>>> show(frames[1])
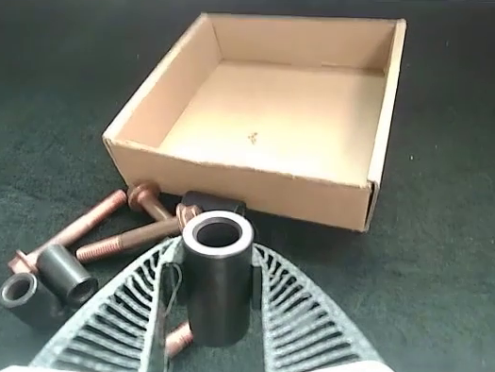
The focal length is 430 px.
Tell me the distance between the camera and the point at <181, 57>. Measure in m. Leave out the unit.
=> 0.310
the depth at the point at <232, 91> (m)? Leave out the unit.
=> 0.337
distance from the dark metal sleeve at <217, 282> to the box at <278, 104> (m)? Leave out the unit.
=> 0.228
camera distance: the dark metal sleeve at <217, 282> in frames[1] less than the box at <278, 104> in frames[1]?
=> yes
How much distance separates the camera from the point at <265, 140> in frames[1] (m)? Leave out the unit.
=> 0.295
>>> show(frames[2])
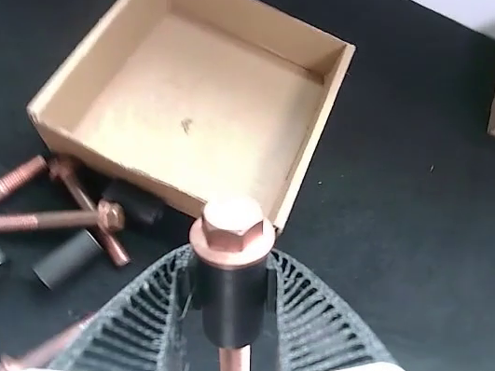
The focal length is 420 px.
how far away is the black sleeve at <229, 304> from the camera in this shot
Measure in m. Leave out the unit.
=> 0.119
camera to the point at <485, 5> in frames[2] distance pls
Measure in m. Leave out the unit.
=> 0.397
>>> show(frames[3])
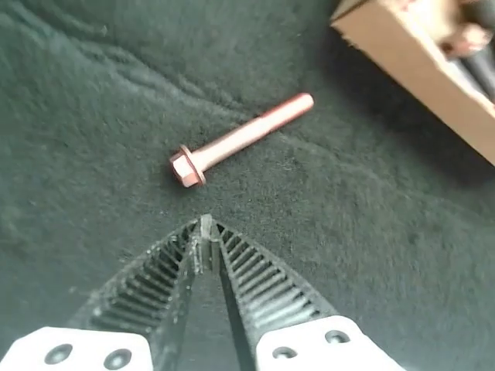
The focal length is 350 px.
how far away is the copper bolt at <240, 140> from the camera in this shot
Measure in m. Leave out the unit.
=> 0.158
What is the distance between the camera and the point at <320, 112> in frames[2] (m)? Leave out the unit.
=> 0.289
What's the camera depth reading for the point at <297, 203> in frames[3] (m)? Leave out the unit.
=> 0.177
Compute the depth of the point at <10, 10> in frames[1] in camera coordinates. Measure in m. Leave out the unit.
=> 0.570
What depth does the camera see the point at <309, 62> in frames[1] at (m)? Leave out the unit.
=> 0.351
